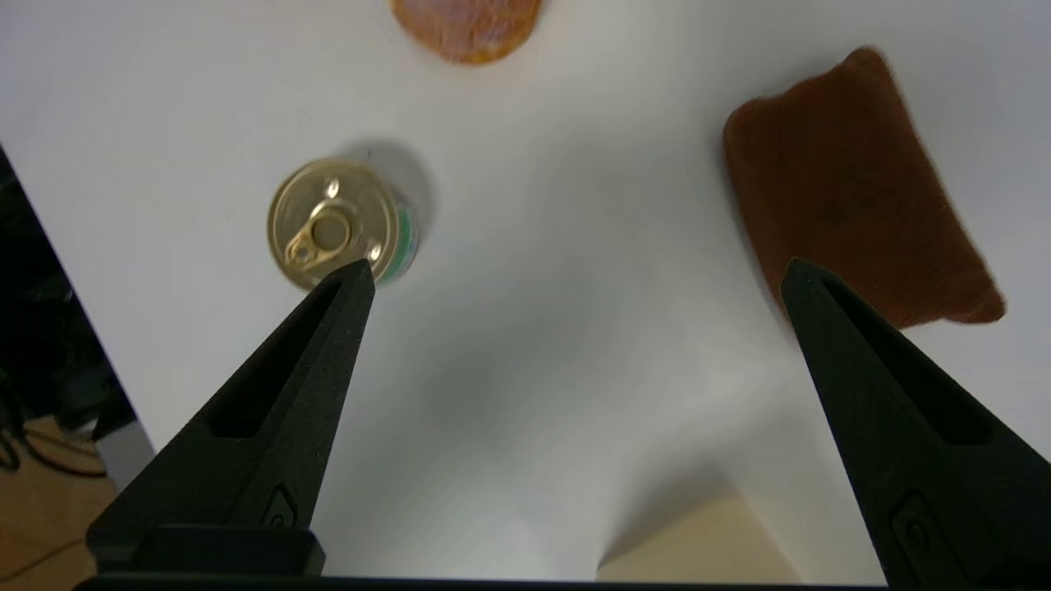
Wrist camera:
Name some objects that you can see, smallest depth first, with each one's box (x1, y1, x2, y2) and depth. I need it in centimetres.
- brown cloth: [723, 48, 1005, 328]; 21.3 cm
- metal tin can: [268, 158, 418, 290]; 25.3 cm

